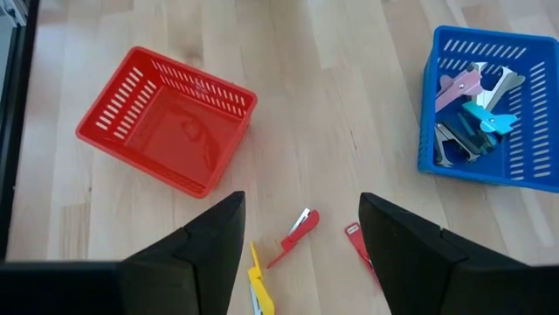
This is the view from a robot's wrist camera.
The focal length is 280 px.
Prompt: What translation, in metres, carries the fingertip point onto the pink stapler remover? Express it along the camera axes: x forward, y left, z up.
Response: (0.176, -0.177, 0.091)

